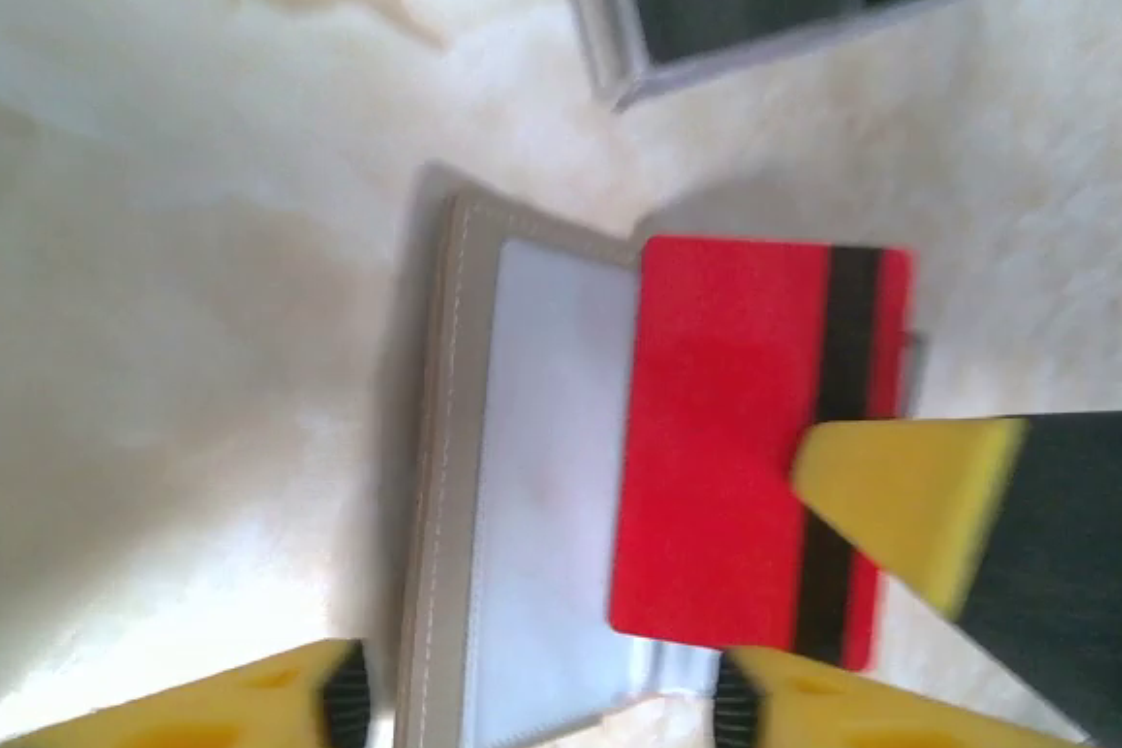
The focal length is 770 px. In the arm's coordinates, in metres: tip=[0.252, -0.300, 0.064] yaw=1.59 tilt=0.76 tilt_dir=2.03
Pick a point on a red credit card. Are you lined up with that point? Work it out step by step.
Red credit card: pixel (743, 436)
Where the gripper would land if it went straight down: (347, 565)
Error right in the picture ≈ 0.073 m
Error up in the picture ≈ 0.019 m
Picture right, in the arm's axes = (cos(yaw), sin(yaw)) = (cos(1.59), sin(1.59)) = (-0.019, 1.000)
Picture up, in the arm's axes = (-sin(yaw), cos(yaw)) = (-1.000, -0.019)
Move = error right × picture right + error up × picture up = 0.073 × (-0.019, 1.000) + 0.019 × (-1.000, -0.019) = (-0.020, 0.073) m
Target = tip + move = (0.252, -0.300) + (-0.020, 0.073) = (0.232, -0.227) m
Distance to move = √((-0.020)² + 0.073²) = 0.076 m
Lined up (within 0.02 m)? 0.076 ≥ 0.02, so no
